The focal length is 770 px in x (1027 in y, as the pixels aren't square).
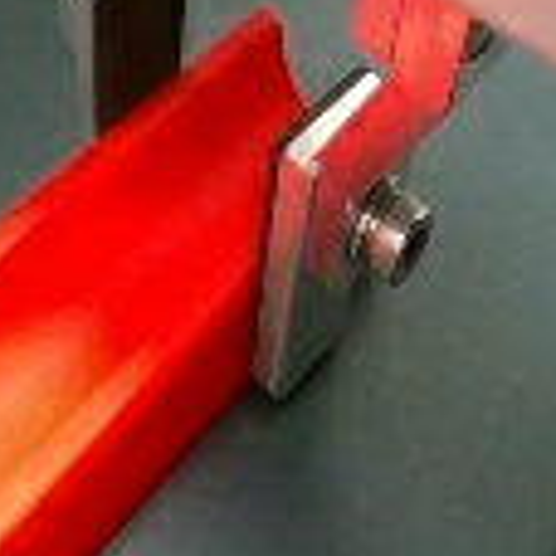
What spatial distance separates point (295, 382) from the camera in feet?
0.455

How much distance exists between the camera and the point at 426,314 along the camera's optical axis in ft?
0.514

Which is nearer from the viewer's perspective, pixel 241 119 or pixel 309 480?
pixel 309 480

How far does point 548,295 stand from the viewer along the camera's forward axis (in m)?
0.162

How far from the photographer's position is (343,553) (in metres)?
0.125

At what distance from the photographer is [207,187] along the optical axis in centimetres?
14.7

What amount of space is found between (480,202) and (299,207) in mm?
77

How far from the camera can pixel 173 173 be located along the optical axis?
14.3 cm

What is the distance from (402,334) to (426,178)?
0.038m

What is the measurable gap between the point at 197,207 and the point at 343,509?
0.162ft

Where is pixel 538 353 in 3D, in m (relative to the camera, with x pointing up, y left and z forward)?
(-0.011, -0.049, 0.153)

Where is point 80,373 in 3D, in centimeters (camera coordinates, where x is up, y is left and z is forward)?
(-1.1, 3.2, 12.0)

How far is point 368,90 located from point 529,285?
0.063m

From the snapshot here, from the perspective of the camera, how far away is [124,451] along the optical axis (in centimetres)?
11.4

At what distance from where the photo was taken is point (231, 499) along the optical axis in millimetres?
129

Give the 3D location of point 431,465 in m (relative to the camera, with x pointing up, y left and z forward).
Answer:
(-0.025, -0.026, 0.136)

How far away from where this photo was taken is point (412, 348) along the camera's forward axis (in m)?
0.151

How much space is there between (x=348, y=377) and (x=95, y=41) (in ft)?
0.211

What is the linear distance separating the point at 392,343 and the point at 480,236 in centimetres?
3.2

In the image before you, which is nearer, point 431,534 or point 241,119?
point 431,534

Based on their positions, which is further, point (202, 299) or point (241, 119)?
point (241, 119)
